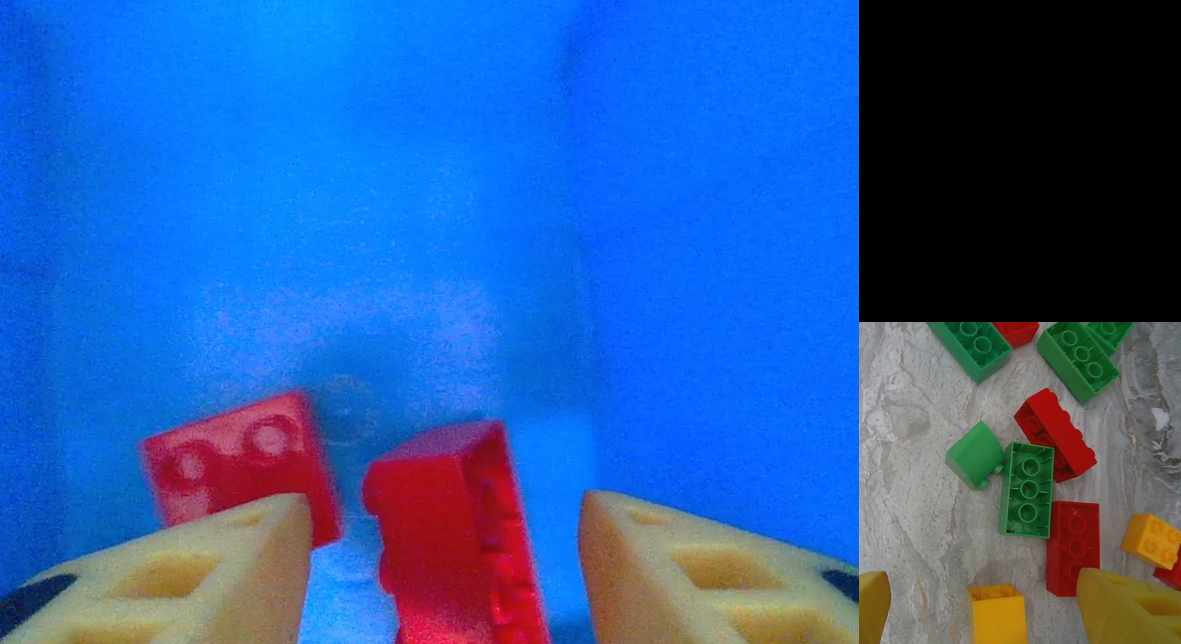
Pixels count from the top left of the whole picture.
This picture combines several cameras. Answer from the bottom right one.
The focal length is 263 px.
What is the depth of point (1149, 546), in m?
0.190
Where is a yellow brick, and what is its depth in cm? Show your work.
Pixel: (998, 614)
Edge pixels: (970, 617), (1025, 613)
Size in the image = √((1025 − 970)² + (617 − 613)²) = 55 px
Real size ≈ 3.3 cm
Distance from the camera = focal length × real size ÷ size in the image = 263 × 3.3 ÷ 55 = 15.8 cm
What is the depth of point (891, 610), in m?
0.173
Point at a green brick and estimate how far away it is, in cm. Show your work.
Pixel: (1025, 489)
Edge pixels: (1023, 534), (1030, 444)
Size in the image = √((1030 − 1023)² + (534 − 444)²) = 90 px
Real size ≈ 6.4 cm
Distance from the camera = focal length × real size ÷ size in the image = 263 × 6.4 ÷ 90 = 18.7 cm
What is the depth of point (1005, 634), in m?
0.153
